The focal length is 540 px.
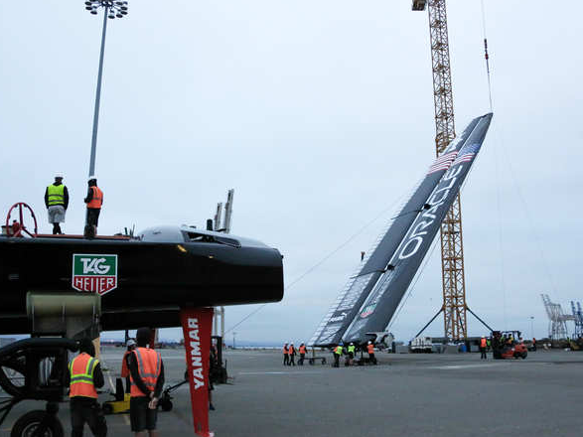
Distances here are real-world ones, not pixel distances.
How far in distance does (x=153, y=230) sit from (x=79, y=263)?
1.38m

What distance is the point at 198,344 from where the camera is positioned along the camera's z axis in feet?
28.7

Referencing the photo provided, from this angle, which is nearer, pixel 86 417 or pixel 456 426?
pixel 86 417

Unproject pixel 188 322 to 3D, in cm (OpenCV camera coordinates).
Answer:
(-171, 173, 895)

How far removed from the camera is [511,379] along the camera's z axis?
17.8 m

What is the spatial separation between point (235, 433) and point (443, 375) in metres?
13.1

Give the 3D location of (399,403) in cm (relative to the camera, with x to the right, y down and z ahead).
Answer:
(247, 423, 1219)

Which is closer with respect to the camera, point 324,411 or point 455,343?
point 324,411

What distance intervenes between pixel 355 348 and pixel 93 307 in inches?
920

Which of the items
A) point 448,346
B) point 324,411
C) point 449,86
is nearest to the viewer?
point 324,411

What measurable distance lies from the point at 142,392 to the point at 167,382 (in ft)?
48.0

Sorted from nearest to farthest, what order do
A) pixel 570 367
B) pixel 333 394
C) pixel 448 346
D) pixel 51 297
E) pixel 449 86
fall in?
pixel 51 297 < pixel 333 394 < pixel 570 367 < pixel 448 346 < pixel 449 86

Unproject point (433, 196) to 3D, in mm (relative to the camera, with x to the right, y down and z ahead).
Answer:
(9791, -1532, 36700)

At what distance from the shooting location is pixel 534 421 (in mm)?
9403

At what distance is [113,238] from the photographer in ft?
29.7

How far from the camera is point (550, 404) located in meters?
11.5

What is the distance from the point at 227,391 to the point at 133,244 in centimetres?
863

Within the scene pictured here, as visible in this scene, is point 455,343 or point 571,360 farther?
point 455,343

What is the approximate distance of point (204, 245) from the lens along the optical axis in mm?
9082

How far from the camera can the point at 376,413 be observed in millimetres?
10772

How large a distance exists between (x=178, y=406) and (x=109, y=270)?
6.00 m

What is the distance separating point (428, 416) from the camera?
1022 centimetres

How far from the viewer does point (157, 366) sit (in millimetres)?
6687
